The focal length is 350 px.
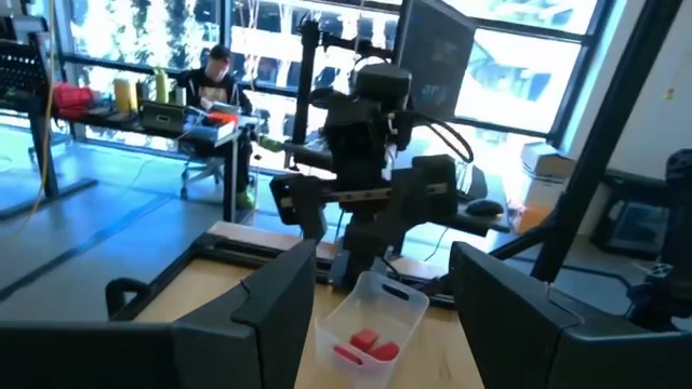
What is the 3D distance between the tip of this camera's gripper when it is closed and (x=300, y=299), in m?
0.033

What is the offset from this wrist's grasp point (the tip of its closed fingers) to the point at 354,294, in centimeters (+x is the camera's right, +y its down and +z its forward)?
(-0.1, 16.8, 56.5)

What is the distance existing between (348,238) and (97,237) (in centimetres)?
231.1

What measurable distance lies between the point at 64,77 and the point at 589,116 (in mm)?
5028

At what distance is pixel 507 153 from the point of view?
11.562 ft

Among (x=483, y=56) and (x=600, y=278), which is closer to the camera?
(x=600, y=278)

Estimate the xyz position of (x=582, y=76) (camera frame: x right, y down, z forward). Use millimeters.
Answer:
(2142, -1118, 3178)

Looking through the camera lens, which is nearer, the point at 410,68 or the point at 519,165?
the point at 410,68

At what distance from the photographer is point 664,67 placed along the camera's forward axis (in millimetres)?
2514

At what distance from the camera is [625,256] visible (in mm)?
3165

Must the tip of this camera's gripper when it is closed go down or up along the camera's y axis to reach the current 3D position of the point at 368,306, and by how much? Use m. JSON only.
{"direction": "down", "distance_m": 0.196}

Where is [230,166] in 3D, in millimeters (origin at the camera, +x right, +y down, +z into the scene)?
(-792, -206, 2338)

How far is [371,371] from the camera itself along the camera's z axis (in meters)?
0.516

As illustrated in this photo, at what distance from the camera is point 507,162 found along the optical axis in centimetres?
354.8

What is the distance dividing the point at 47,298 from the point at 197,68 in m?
2.018

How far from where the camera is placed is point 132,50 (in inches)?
133.65

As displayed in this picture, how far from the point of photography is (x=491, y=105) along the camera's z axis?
3414 mm

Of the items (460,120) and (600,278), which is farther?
(460,120)

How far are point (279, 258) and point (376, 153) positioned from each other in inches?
11.45

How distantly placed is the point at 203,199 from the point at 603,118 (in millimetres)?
2993

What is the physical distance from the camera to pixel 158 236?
7.945 ft

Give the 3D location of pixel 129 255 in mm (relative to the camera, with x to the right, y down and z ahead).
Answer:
(-1377, 362, 2169)

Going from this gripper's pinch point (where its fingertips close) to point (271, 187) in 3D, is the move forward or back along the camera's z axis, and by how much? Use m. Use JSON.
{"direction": "forward", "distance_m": 0.270}

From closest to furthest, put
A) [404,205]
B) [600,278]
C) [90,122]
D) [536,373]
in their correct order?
[536,373] → [404,205] → [90,122] → [600,278]

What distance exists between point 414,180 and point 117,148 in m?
4.099

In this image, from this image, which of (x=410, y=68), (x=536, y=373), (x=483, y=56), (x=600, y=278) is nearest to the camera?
(x=536, y=373)

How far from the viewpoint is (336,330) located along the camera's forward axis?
1.997 feet
